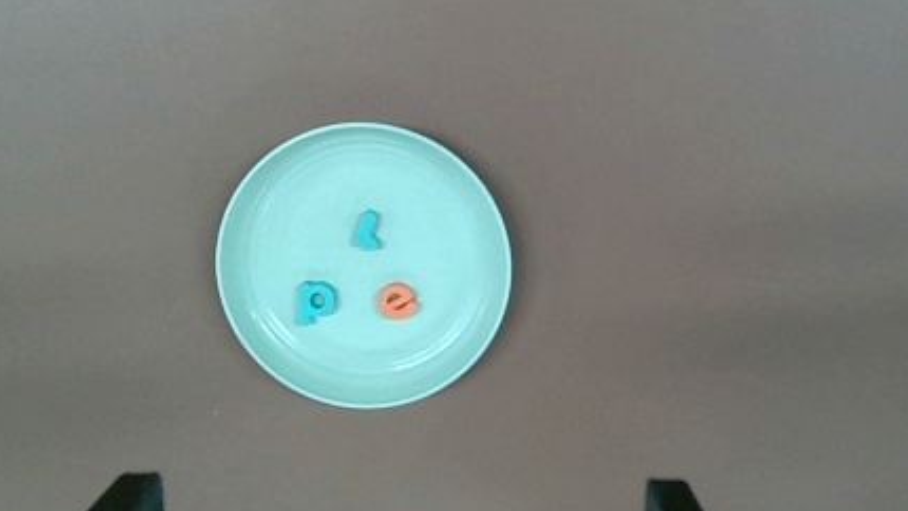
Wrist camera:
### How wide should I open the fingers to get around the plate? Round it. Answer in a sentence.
I'd estimate 0.20 meters.

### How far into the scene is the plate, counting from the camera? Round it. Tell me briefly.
Looks like 0.57 meters.

